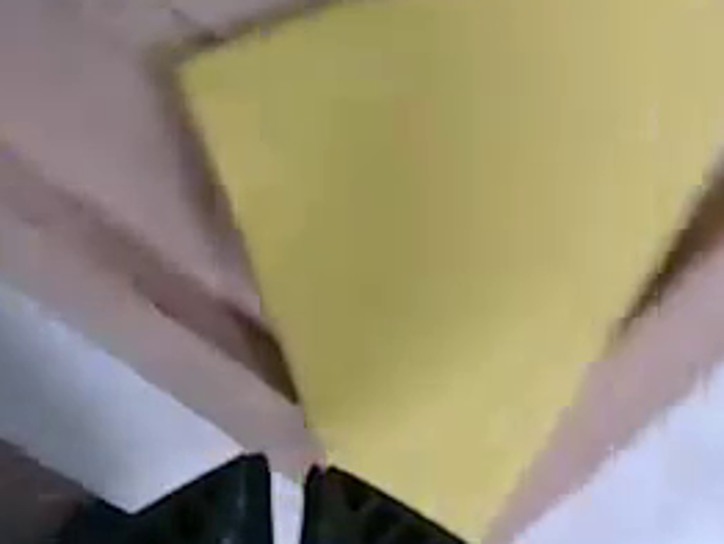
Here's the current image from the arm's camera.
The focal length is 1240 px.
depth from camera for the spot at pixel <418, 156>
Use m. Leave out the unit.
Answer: 0.128
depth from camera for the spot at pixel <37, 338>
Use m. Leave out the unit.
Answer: 0.152
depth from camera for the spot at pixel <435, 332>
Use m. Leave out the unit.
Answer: 0.137
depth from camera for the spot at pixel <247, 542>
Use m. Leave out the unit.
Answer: 0.120
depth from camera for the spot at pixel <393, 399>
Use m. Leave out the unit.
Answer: 0.142
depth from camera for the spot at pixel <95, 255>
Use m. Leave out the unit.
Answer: 0.142
